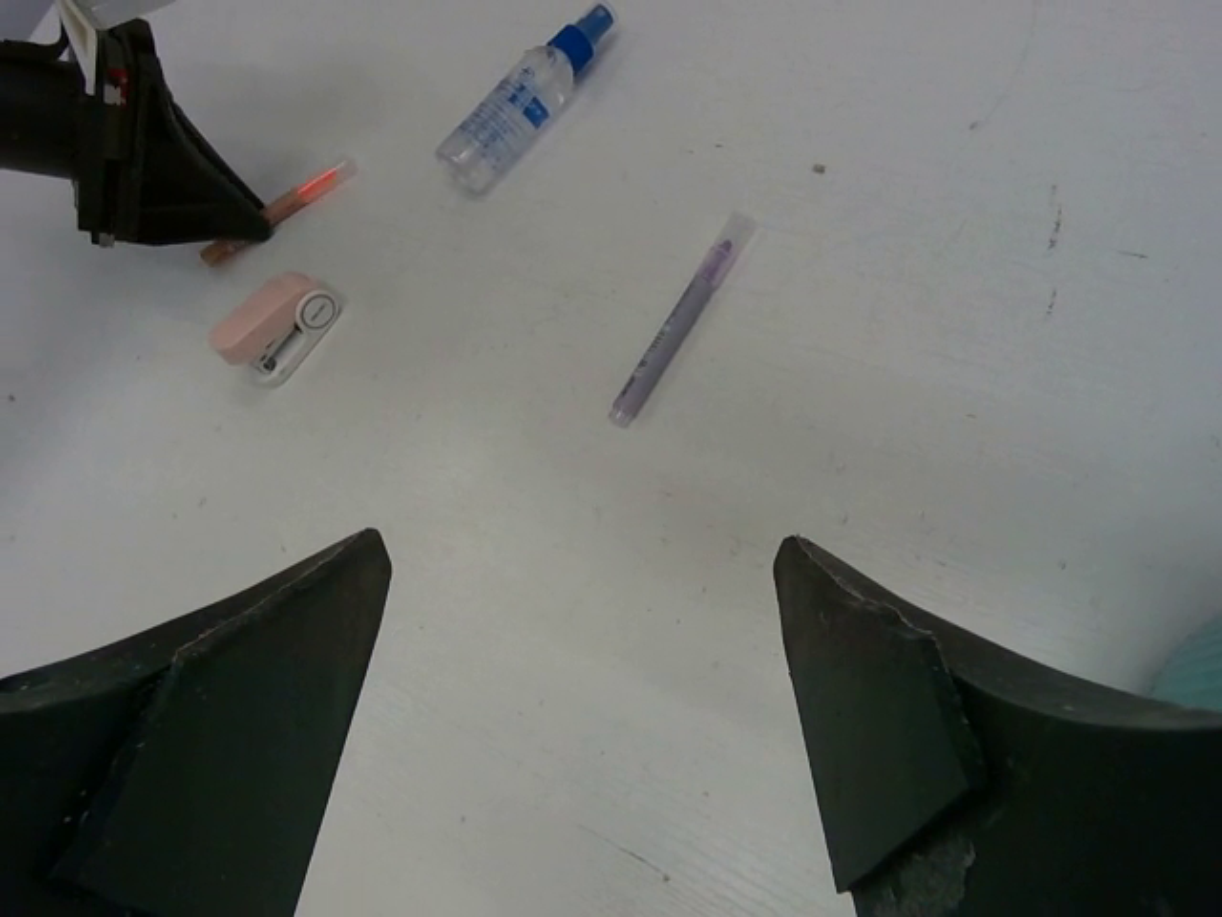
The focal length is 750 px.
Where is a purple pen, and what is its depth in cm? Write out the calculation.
Pixel: (678, 321)
Edge pixels: (617, 423), (747, 215)
Apparent span = √((747 − 617)² + (423 − 215)²) = 245 px
Physical span ≈ 12.5 cm
Depth = focal length × physical span ÷ apparent span = 750 × 12.5 ÷ 245 = 38.3 cm
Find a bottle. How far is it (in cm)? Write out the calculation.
Pixel: (520, 106)
Edge pixels: (508, 73), (555, 118)
Apparent span = √((555 − 508)² + (118 − 73)²) = 65 px
Physical span ≈ 3.5 cm
Depth = focal length × physical span ÷ apparent span = 750 × 3.5 ÷ 65 = 40.4 cm
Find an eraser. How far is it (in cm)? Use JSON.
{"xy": [277, 325], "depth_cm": 40.7}
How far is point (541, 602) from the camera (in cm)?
34.0
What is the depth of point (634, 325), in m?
0.373
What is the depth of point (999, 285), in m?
0.326
